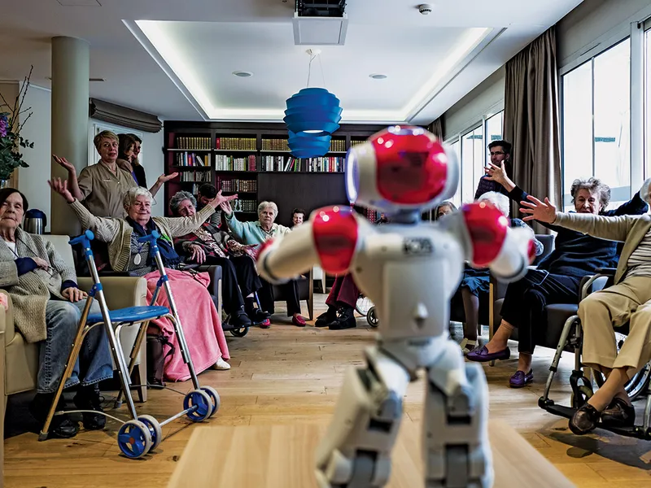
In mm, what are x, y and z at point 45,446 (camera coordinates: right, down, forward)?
(-1079, 782, 2121)

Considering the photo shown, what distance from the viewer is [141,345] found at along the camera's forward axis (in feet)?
8.47

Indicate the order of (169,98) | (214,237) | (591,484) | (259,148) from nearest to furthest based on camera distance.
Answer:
(591,484) < (214,237) < (169,98) < (259,148)

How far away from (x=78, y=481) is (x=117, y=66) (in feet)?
14.3

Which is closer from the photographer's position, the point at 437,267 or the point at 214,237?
the point at 437,267

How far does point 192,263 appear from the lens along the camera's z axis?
3.92 metres

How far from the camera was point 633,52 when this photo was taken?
3510 millimetres

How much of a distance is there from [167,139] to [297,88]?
2493mm

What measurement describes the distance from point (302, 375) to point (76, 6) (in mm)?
2929

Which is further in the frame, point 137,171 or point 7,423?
point 137,171

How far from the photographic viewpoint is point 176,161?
8.12 m

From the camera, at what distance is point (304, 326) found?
482 centimetres

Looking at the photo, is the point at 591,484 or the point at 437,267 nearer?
the point at 437,267

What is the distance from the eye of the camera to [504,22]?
4.12 metres

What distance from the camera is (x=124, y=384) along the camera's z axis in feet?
6.89

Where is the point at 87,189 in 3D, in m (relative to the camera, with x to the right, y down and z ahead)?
(-1.57, -0.36, 3.63)

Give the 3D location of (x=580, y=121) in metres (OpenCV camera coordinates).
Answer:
(2.02, -0.97, 4.36)

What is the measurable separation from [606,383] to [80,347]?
205cm

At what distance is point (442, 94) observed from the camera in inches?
251

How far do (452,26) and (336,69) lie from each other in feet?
5.66

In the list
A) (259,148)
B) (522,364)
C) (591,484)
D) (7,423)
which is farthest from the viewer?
(259,148)

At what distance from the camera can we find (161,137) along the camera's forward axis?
7926 mm

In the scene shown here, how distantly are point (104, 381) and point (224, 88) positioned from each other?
4.56 metres
